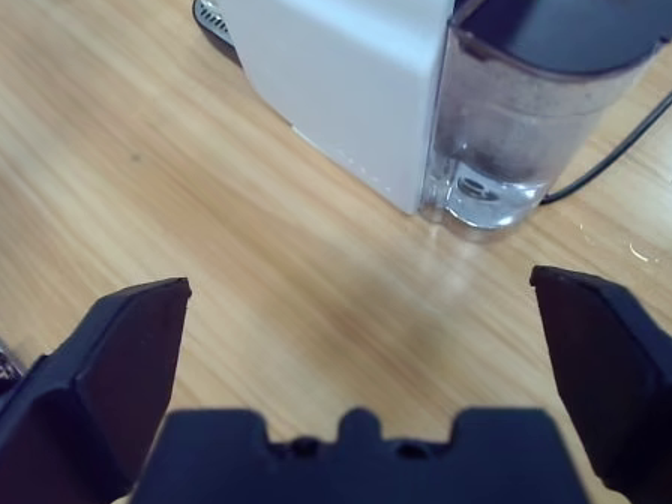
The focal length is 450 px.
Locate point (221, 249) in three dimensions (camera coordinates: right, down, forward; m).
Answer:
(-0.087, -0.001, 0.344)

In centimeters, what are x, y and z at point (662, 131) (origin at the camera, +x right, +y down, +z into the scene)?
(25.0, -9.3, 34.1)

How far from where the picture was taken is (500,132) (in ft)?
0.692

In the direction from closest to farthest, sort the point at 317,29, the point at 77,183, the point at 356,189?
the point at 317,29 < the point at 356,189 < the point at 77,183

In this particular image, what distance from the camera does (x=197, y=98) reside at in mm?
399

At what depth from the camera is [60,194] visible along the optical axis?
378mm

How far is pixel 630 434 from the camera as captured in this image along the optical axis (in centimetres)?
7.7

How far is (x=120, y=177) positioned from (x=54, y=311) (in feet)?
0.382

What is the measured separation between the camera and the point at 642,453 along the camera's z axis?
0.253 ft

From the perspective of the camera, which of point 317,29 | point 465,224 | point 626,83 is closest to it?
point 626,83

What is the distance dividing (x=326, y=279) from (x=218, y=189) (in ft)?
0.380

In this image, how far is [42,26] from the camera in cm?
45.0

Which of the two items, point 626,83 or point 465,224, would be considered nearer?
point 626,83

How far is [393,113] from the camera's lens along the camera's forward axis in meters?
0.250

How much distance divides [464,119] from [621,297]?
0.484 feet

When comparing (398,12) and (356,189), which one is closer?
(398,12)

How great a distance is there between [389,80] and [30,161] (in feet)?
1.064

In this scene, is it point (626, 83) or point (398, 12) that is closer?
point (626, 83)

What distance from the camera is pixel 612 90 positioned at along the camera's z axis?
0.580ft

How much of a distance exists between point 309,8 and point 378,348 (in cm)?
20.3

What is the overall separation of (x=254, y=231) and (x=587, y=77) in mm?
241

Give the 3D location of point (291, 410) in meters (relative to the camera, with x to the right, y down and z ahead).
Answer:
(-0.030, 0.107, 0.293)

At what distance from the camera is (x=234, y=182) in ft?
1.197
